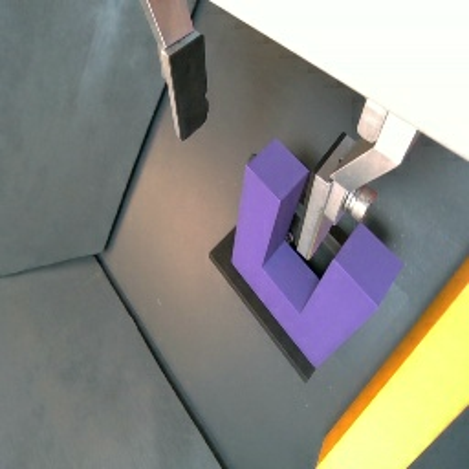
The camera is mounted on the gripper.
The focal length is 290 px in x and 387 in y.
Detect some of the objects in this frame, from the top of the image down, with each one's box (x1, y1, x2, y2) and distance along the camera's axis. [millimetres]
1. purple U-shaped block: [233, 141, 401, 366], 195 mm
2. yellow block: [317, 258, 469, 469], 191 mm

